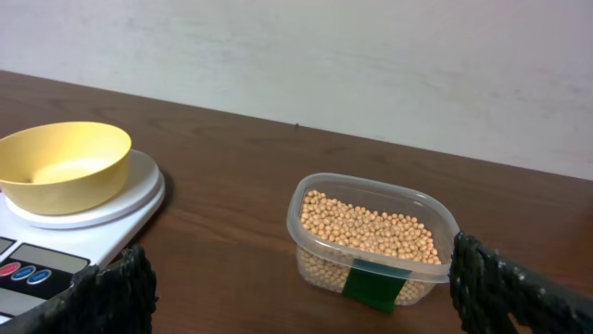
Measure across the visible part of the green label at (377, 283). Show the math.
True size ≈ 4.7 cm
Edges: (349, 272), (398, 292)
Size in the image = √((398 - 349)² + (292 - 272)²) = 53 px
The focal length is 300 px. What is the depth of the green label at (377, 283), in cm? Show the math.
Distance from the camera = focal length · true size / size in the image = 300 · 4.7 / 53 = 26.6 cm
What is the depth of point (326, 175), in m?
0.33
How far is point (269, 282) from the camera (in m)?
0.29
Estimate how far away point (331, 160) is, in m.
0.52
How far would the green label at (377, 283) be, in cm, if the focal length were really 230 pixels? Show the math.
Distance from the camera = focal length · true size / size in the image = 230 · 4.7 / 53 = 20.4 cm
